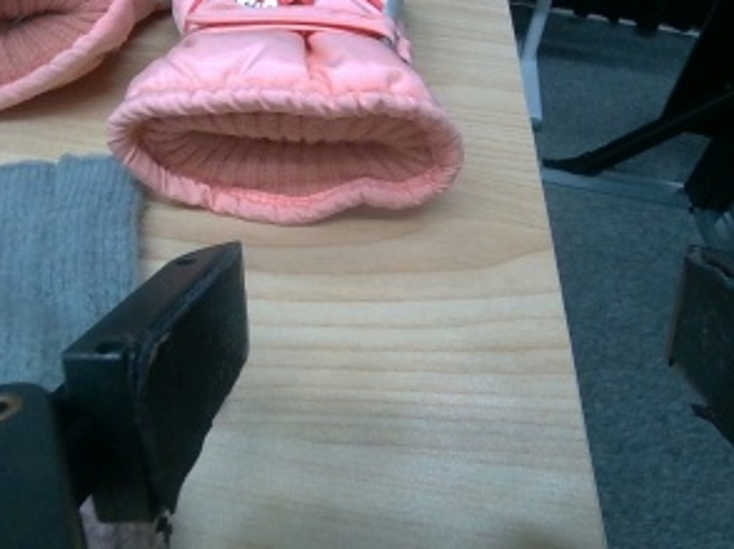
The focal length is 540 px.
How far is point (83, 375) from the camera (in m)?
0.06
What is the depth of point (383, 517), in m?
0.12
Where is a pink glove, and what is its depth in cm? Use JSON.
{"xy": [280, 126], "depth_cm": 15.1}
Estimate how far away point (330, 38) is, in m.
0.17
